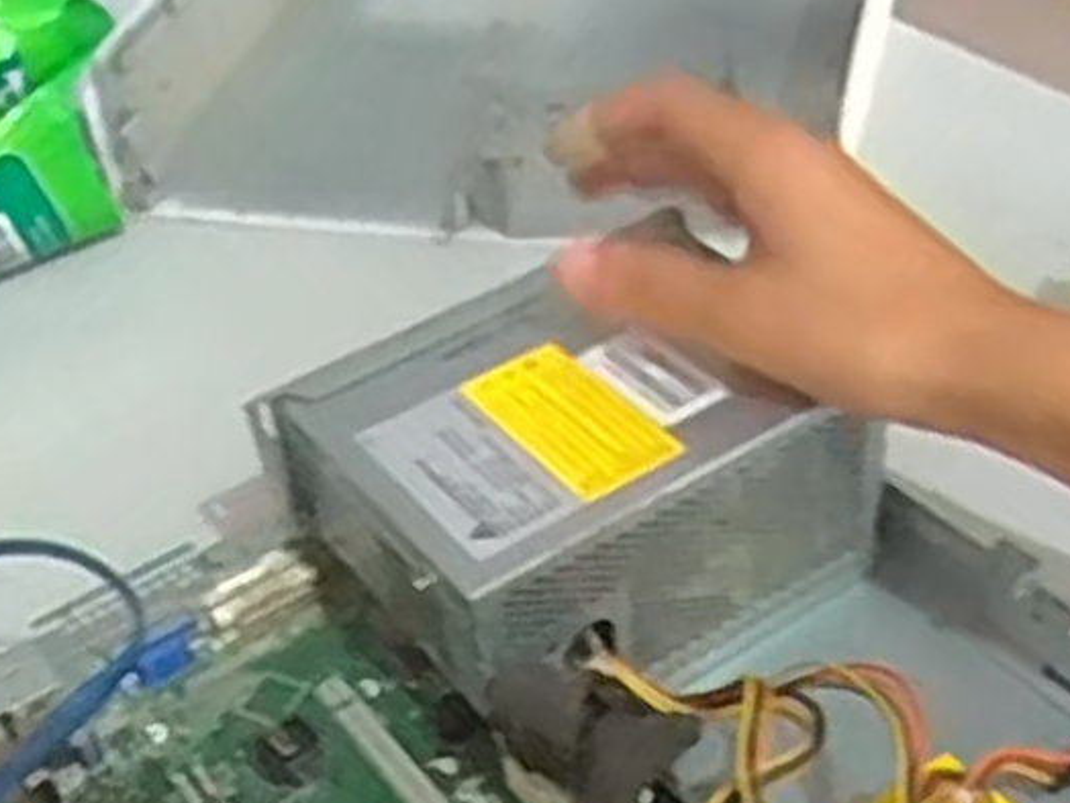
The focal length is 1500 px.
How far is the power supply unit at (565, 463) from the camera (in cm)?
46.5
